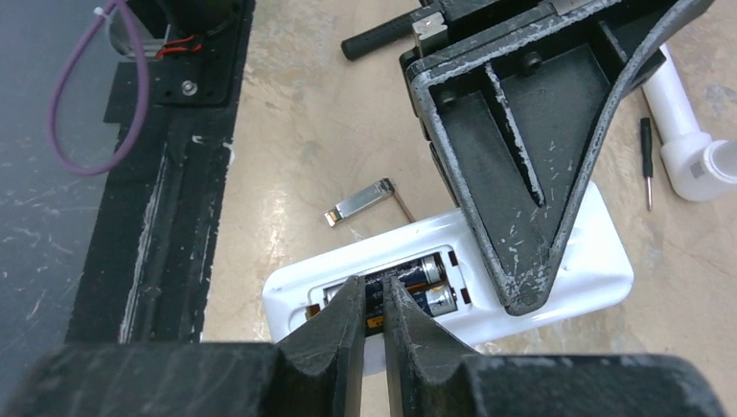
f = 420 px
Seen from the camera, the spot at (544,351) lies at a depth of 30 centimeters.
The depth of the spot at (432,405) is 5 centimeters.
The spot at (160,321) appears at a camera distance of 33 centimeters.
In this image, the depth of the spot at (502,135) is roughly 14 centimeters.
